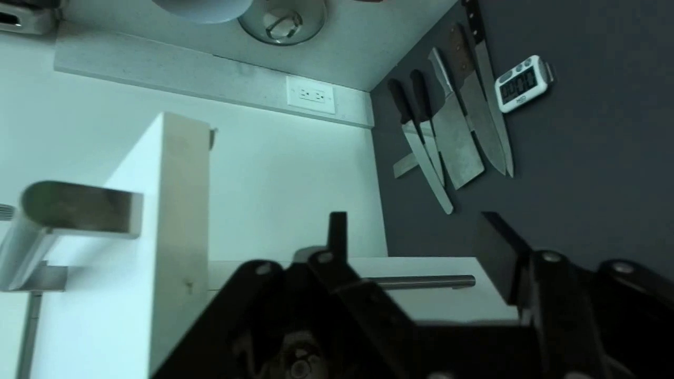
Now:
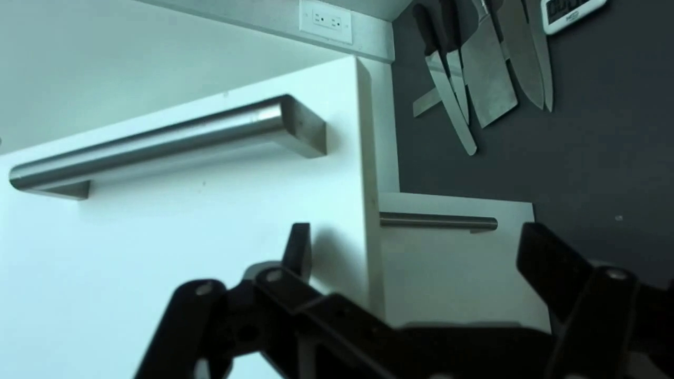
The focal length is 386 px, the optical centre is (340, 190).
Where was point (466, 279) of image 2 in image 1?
hidden
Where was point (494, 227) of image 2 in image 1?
[472, 283]
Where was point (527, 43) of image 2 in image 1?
[487, 119]
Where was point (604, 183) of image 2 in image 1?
[562, 240]
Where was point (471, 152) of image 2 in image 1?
[448, 212]
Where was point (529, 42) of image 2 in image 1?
[489, 118]
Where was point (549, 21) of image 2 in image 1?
[503, 101]
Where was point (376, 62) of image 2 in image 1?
[357, 128]
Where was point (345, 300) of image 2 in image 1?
on the gripper
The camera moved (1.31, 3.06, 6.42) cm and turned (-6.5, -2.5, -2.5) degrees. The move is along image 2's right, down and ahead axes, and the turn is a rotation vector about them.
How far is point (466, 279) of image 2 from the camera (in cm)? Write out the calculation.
Same point in image 1: hidden, so can't triangulate
Depth by eye: about 45.9 cm
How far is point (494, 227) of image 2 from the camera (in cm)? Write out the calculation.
Same point in image 1: (472, 283)
Lens distortion: small
With the camera's turn undone = (472, 283) rotated by (6.5, 2.5, 2.5) degrees = (485, 245)
Parallax in y = 245 - 227 = 18 px
Pixels from centre = 245 - 190 = 55 px
Depth = (focal length * move down - pixels from centre * move ahead) / parallax = (386 * 3.06 - 55 * 6.42) / 18 = (1181.16 - 353.1) / 18 = 828.06 / 18 = 46.0 cm
